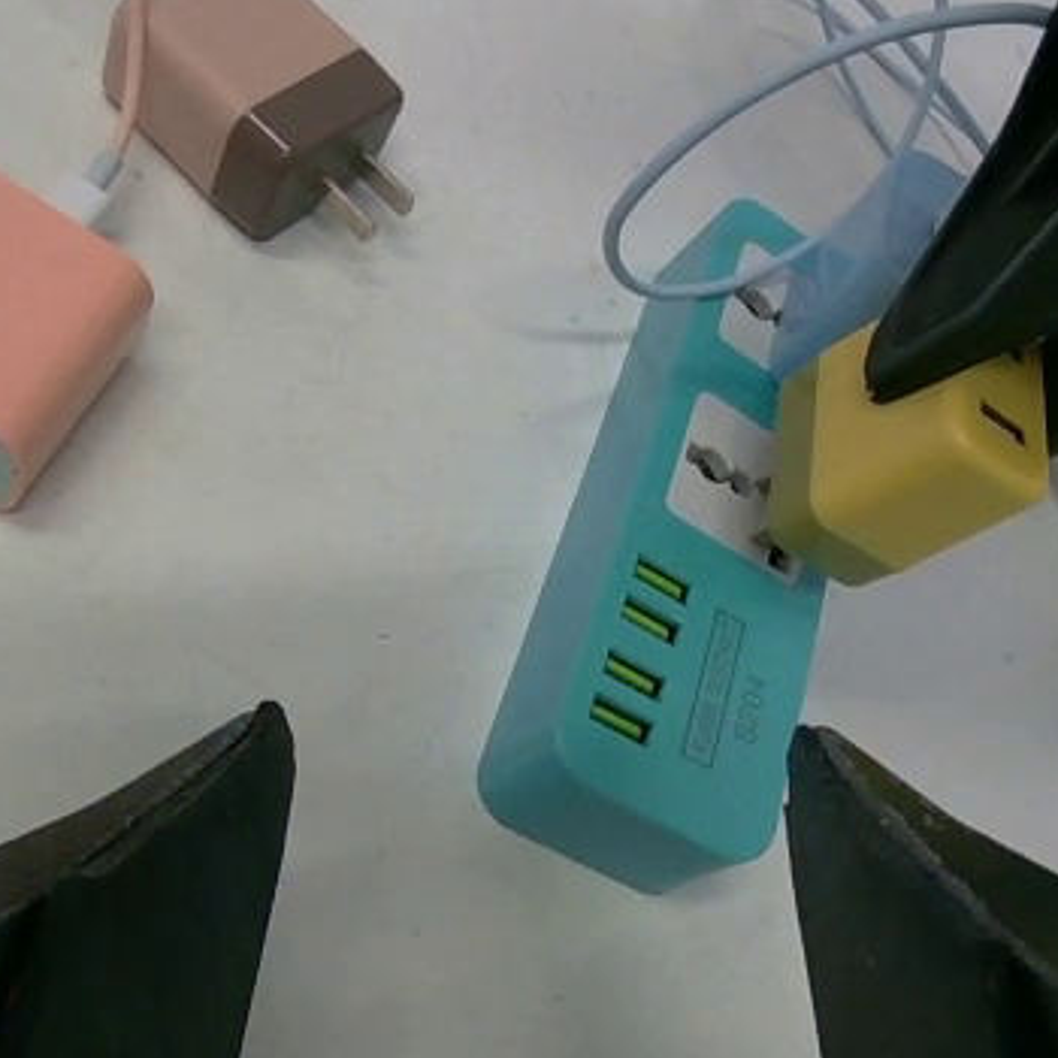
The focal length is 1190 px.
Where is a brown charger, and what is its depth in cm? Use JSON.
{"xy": [264, 98], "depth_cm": 22.5}
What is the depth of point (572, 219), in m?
0.294
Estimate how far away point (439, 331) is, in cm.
26.0
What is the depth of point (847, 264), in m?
0.248
